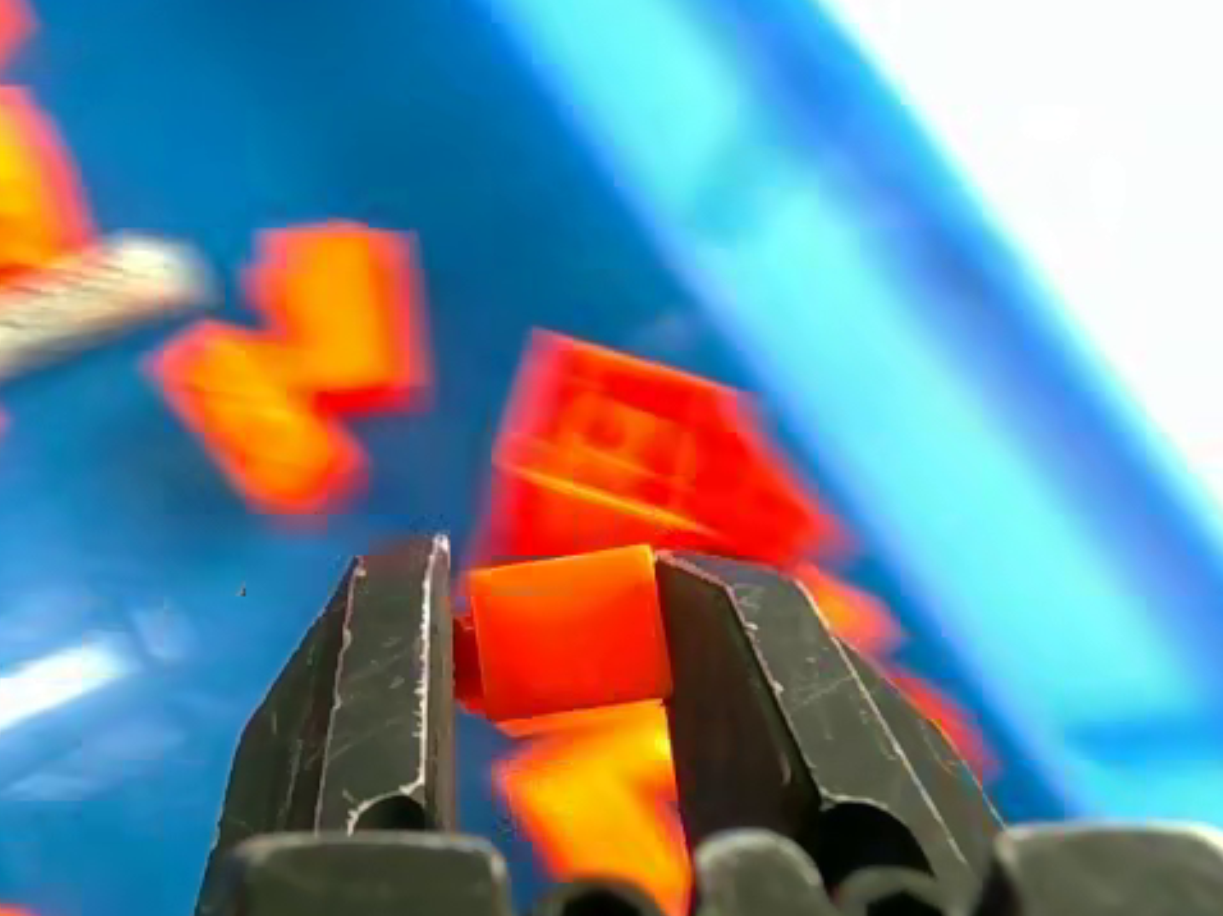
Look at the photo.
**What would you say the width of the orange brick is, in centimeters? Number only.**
1.9

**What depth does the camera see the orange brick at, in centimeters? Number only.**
10.5

